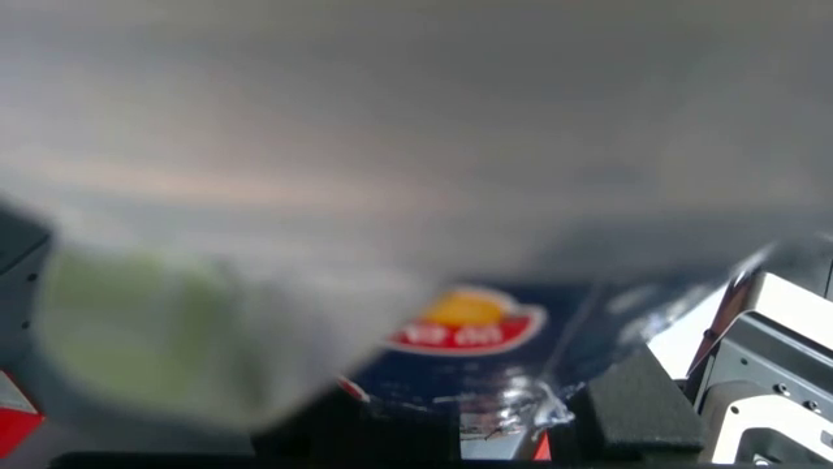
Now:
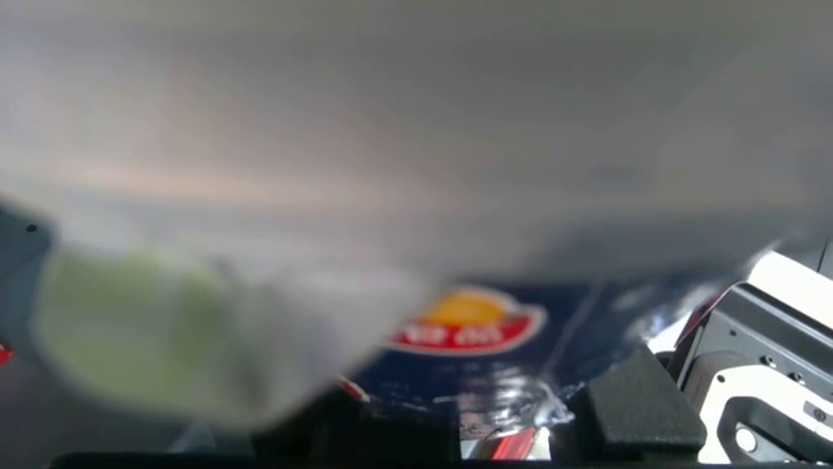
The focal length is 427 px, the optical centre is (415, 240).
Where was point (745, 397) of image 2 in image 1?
[760, 429]
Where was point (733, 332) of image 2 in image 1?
[744, 361]
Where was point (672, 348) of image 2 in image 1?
[684, 377]
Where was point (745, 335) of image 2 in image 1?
[756, 363]
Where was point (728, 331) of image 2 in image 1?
[739, 360]
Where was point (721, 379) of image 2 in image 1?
[735, 410]
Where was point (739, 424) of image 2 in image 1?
[757, 456]
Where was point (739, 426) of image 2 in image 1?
[757, 458]
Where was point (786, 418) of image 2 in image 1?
[804, 449]
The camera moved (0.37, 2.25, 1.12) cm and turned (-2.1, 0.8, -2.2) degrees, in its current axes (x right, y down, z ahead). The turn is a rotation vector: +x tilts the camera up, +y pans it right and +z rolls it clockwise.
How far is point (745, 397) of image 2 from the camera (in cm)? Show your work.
Same point in image 1: (760, 429)
Lens distortion: small
Without the rotation = (760, 429) rotated by (2.1, -0.8, 2.2) degrees = (738, 421)
Parallax in y = 421 - 397 = 24 px
Pixels from centre = 421 - 240 = 181 px
Depth = (focal length * move down - pixels from centre * move ahead) / parallax = (427 * 2.25 - 181 * 1.12) / 24 = (960.75 - 202.72) / 24 = 758.03 / 24 = 31.6 cm
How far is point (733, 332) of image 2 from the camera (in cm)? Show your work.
Same point in image 1: (744, 361)
Lens distortion: small
Without the rotation = (744, 361) rotated by (2.1, -0.8, 2.2) degrees = (727, 355)
Parallax in y = 355 - 332 = 23 px
Pixels from centre = 355 - 240 = 115 px
Depth = (focal length * move down - pixels from centre * move ahead) / parallax = (427 * 2.25 - 115 * 1.12) / 23 = (960.75 - 128.8) / 23 = 831.95 / 23 = 36.2 cm
